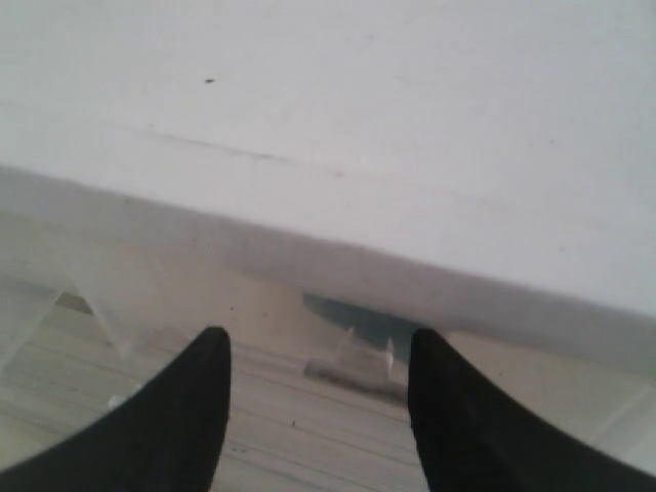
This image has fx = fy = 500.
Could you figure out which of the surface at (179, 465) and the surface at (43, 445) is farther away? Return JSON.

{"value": "surface at (43, 445)"}

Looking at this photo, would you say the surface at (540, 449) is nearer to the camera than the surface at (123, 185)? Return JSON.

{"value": true}

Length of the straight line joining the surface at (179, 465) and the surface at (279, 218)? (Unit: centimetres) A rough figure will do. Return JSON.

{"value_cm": 4}

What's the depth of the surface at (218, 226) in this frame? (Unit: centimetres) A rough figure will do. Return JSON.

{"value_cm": 10}

